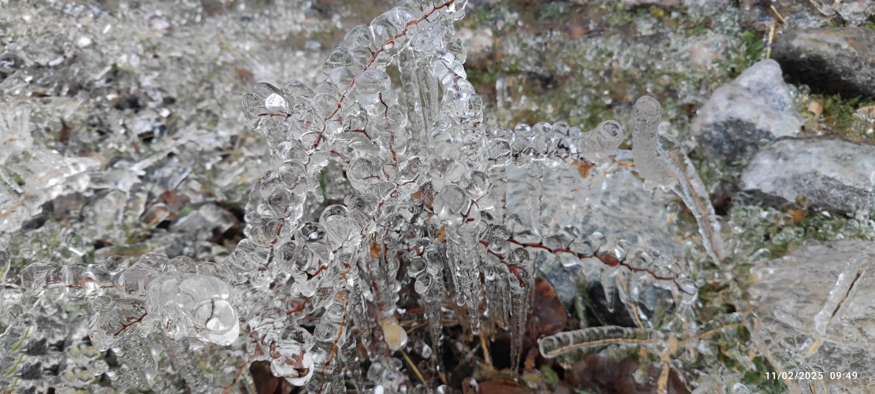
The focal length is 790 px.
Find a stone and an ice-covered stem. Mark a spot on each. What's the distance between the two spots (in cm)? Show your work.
Stone: at (746, 114), depth ≈ 46.9 cm
Ice-covered stem: at (608, 262), depth ≈ 36.6 cm
Difference across the image ≈ 13.1 cm
Depth difference = 46.9 − 36.6 = 10.3 cm
Straight-line distance = √(difference across the image² + depth difference²) = √(13.1² + 10.3²) = 16.7 cm
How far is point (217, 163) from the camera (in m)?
0.529
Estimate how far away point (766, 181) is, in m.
0.444
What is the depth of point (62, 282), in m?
0.324
